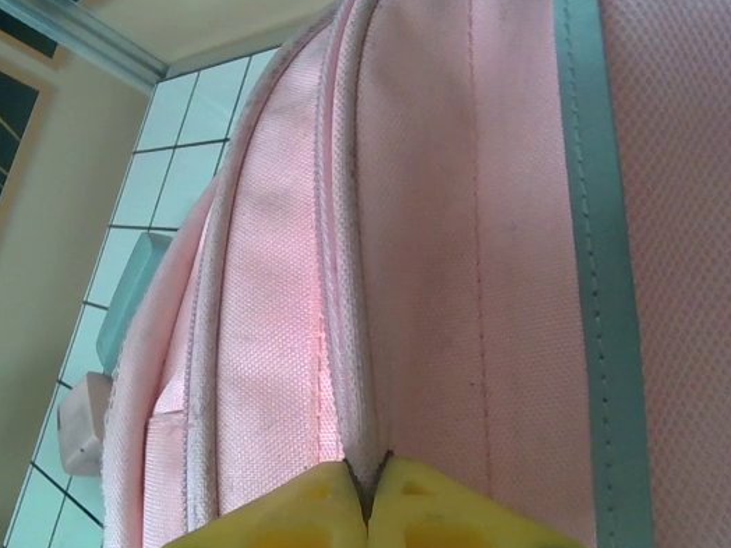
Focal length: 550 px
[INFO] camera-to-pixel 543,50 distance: 127 millimeters
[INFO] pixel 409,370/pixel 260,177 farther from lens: Pixel 260,177
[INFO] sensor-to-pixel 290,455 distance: 114 millimeters
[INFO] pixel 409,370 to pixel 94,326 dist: 622 millimeters
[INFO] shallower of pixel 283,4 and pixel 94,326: Pixel 283,4
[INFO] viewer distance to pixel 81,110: 703 millimeters
